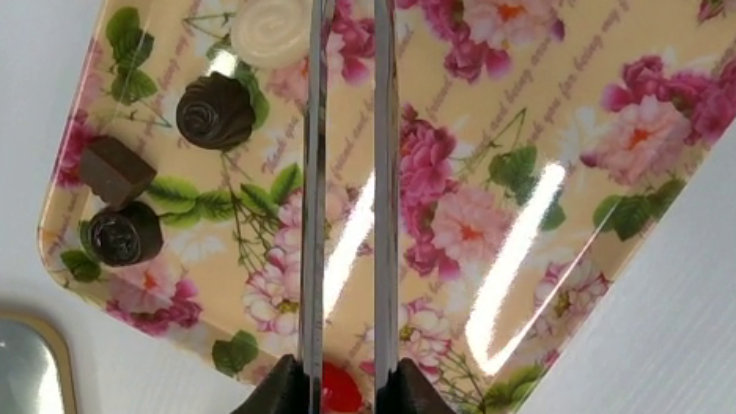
(1) Sweeping a sheet leftward across the whole view, which ends up covered last: the cream round at 269,25 or the dark round at 125,233?
(1) the cream round (2) the dark round
Solution: (2) the dark round
(2) If the picture were mirrored top-to-bottom, would the cream round at 269,25 then sit nearer the bottom edge than the dark rosette?
(1) no (2) yes
Solution: (2) yes
(3) In a Ken Burns effect going from the dark round at 125,233 to the cream round at 269,25, does the view drift left or right?
(1) right (2) left
Solution: (1) right
